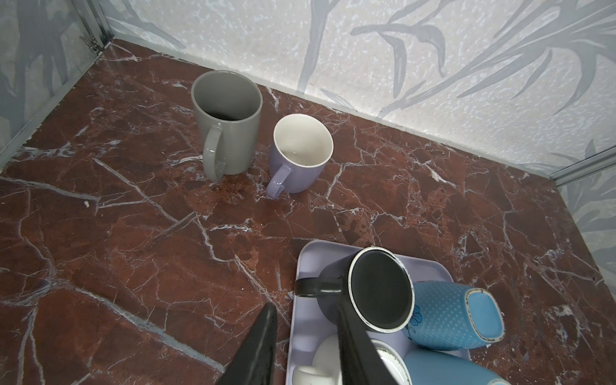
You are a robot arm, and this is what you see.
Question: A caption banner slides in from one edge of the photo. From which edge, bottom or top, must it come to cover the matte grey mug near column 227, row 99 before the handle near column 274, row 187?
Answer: Top

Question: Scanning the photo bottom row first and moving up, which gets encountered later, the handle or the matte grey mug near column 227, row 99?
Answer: The matte grey mug

